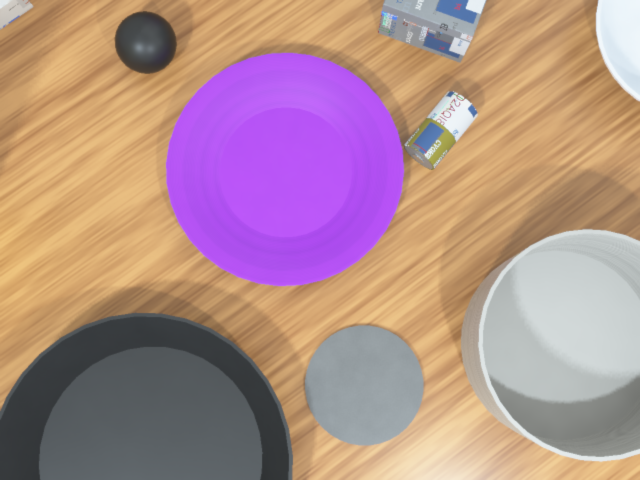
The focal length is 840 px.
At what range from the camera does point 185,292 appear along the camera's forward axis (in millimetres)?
719

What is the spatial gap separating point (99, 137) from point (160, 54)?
9.5 cm

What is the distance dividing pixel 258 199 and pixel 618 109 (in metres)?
0.327

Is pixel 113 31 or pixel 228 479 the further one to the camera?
pixel 113 31

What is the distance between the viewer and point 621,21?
74.2 cm

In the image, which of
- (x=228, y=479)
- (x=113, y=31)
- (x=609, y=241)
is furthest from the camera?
(x=113, y=31)

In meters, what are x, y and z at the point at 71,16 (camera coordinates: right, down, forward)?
(-0.223, -0.200, 0.752)

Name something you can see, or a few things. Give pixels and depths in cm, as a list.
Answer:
- ball (145, 42): 69.6 cm
- coaster (364, 385): 70.5 cm

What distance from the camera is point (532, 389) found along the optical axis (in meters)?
0.704

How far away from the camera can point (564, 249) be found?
0.709 m

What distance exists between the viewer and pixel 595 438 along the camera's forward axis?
683 millimetres

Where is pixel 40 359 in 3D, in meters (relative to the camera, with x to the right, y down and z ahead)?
(-0.223, 0.095, 0.668)

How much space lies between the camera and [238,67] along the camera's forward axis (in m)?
0.723

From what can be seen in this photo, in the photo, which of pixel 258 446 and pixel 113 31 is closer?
pixel 258 446

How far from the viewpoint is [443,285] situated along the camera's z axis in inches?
28.33

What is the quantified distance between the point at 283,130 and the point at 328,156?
46 mm

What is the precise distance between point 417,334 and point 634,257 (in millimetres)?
186

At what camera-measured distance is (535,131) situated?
73.7 centimetres
